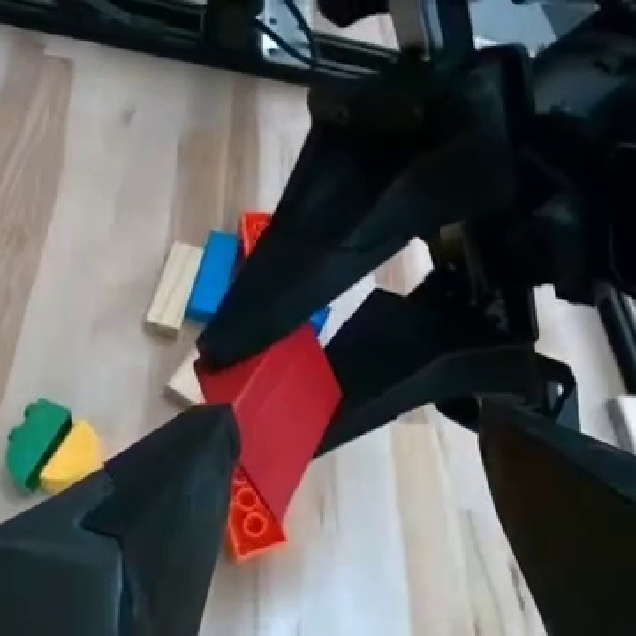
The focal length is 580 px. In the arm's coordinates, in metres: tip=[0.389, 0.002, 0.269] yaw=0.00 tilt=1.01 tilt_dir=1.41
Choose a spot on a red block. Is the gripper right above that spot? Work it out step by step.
Red block: pixel (281, 391)
Where the gripper would land: (209, 630)
Gap right in the image ≈ -0.012 m (measured in the arm's xy plane; from this camera angle, the point appears right of the landing spot)
Gap up in the image ≈ 0.015 m
Image right, in the arm's axes = (cos(yaw), sin(yaw)) = (cos(0.00), sin(0.00)) = (1.000, 0.000)
Image up, in the arm's axes = (-sin(yaw), cos(yaw)) = (0.000, 1.000)
Move = gap right × image right + gap up × image up = -0.012 × (1.000, 0.000) + 0.015 × (0.000, 1.000) = (-0.012, 0.015) m
New position = tip + move = (0.389, 0.002) + (-0.012, 0.015) = (0.377, 0.017) m
Length of the move = √((-0.012)² + 0.015²) = 0.019 m
Lined up (within 0.02 m)? 0.019 < 0.02, so yes
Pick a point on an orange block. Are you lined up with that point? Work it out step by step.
Orange block: pixel (257, 536)
Where the gripper would land: (209, 630)
Gap right in the image ≈ 0.021 m
Gap up in the image ≈ 0.048 m
Image right, in the arm's axes = (cos(yaw), sin(yaw)) = (cos(0.00), sin(0.00)) = (1.000, 0.000)
Image up, in the arm's axes = (-sin(yaw), cos(yaw)) = (0.000, 1.000)
Move = gap right × image right + gap up × image up = 0.021 × (1.000, 0.000) + 0.048 × (0.000, 1.000) = (0.021, 0.048) m
New position = tip + move = (0.389, 0.002) + (0.021, 0.048) = (0.410, 0.050) m
Length of the move = √(0.021² + 0.048²) = 0.052 m
Lined up (within 0.02 m)? 0.052 ≥ 0.02, so no
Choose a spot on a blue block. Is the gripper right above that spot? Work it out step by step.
Blue block: pixel (221, 248)
Where the gripper would land: (209, 630)
Gap right in the image ≈ -0.021 m (measured in the arm's xy plane; from this camera angle, the point appears right of the landing spot)
Gap up in the image ≈ 0.264 m
Image right, in the arm's axes = (cos(yaw), sin(yaw)) = (cos(0.00), sin(0.00)) = (1.000, 0.000)
Image up, in the arm's axes = (-sin(yaw), cos(yaw)) = (0.000, 1.000)
Move = gap right × image right + gap up × image up = -0.021 × (1.000, 0.000) + 0.264 × (0.000, 1.000) = (-0.021, 0.264) m
New position = tip + move = (0.389, 0.002) + (-0.021, 0.264) = (0.368, 0.266) m
Length of the move = √((-0.021)² + 0.264²) = 0.265 m
Lined up (within 0.02 m)? 0.265 ≥ 0.02, so no
